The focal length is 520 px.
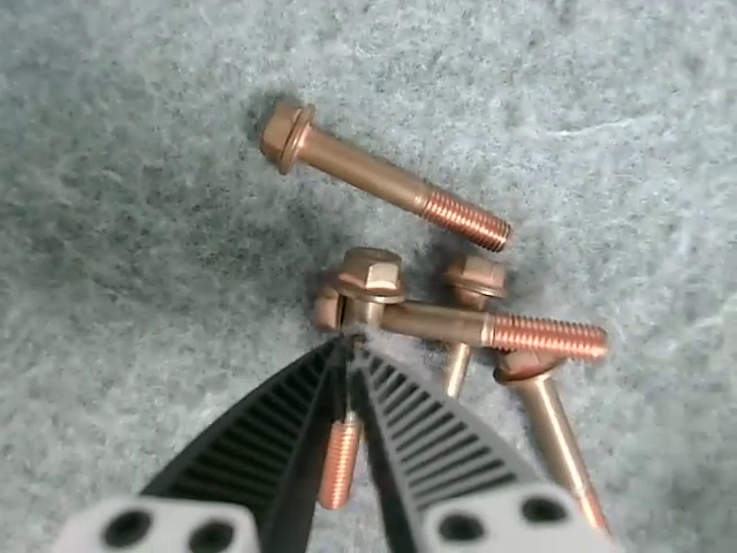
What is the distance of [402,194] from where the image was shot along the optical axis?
14.5 cm

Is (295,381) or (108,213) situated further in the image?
(108,213)

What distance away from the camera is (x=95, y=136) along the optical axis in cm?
14.8

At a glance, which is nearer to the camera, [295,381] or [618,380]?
[295,381]

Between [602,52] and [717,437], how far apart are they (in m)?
0.124

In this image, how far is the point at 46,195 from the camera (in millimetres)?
147

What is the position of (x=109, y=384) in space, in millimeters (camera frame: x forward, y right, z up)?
(147, -73, -31)

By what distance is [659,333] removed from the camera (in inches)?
6.26

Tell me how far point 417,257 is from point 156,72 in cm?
9.3

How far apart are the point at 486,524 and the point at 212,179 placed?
0.118 m

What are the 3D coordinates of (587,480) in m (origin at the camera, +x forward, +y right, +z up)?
(0.150, 0.063, -0.059)

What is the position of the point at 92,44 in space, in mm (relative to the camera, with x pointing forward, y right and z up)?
(150, -79, 67)

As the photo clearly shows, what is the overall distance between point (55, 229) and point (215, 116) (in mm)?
55

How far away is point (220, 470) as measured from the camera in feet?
0.291

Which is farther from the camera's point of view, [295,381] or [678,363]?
[678,363]

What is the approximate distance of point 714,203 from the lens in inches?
6.36

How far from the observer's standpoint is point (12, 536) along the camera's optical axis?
14.5cm

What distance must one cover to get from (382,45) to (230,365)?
0.342ft

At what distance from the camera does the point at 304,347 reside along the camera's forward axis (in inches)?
5.97

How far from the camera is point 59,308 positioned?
14.7 centimetres

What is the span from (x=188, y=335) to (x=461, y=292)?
79 millimetres
